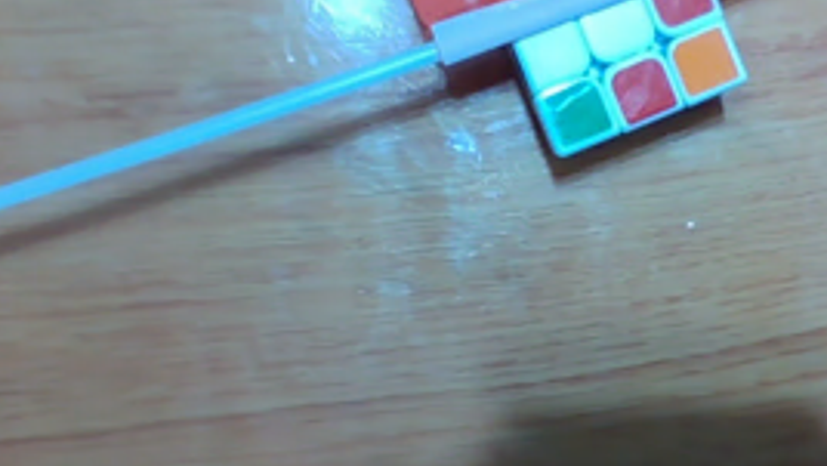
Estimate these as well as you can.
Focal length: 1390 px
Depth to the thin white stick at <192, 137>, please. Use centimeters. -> I'd say 36.7 cm.
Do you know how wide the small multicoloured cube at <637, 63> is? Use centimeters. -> Maybe 3.2 cm.
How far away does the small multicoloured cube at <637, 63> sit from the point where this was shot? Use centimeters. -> The small multicoloured cube at <637, 63> sits about 36.9 cm away.
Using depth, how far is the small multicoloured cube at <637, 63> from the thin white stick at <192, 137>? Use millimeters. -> Somewhere around 119 mm.
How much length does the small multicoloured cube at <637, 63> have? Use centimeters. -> Roughly 5.5 cm at its longest.
